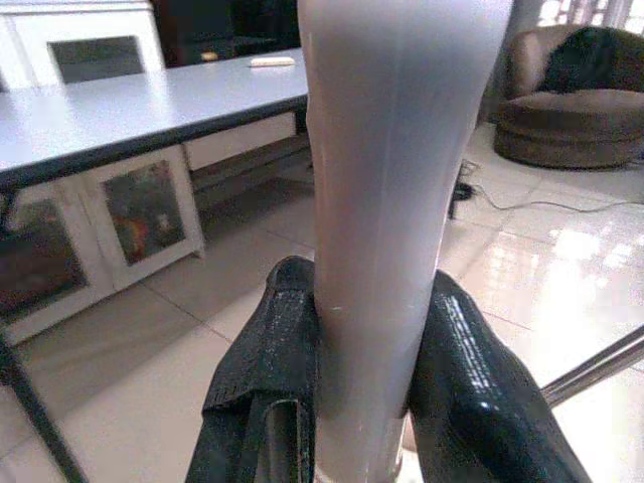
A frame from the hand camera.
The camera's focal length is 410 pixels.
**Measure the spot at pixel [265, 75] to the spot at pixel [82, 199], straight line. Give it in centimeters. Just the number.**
65.7

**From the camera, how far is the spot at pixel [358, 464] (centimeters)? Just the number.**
9.0

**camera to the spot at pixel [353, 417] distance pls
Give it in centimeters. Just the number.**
8.0

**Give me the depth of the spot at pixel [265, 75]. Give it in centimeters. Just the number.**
94.9

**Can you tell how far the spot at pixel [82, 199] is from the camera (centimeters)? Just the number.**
118.0

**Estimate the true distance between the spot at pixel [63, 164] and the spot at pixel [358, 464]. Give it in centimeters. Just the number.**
53.6

